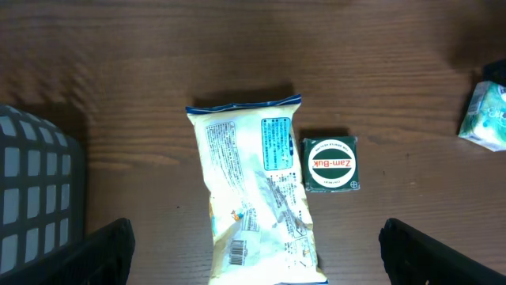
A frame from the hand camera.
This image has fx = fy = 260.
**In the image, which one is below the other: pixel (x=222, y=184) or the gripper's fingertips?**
In the image, the gripper's fingertips are below pixel (x=222, y=184).

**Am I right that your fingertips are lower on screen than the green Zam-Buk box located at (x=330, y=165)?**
Yes.

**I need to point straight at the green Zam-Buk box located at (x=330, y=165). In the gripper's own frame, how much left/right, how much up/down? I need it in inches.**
Shift 3.5 in right and 3.3 in down.

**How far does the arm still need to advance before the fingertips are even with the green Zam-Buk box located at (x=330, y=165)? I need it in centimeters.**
Estimated 18.5 cm.

